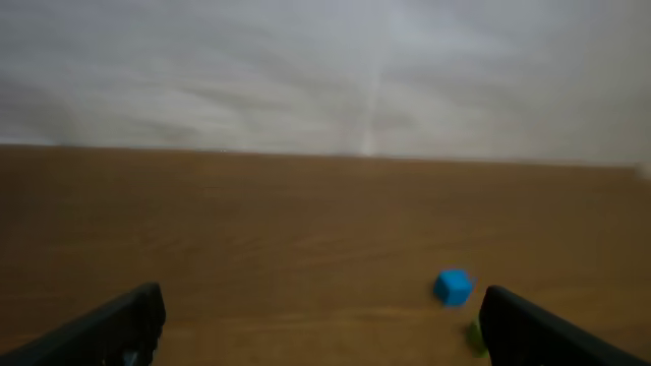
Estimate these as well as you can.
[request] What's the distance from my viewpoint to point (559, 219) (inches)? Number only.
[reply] 22.0
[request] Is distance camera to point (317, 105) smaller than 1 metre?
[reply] yes
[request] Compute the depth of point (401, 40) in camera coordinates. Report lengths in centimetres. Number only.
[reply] 59.0
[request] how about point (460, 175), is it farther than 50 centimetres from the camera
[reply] yes
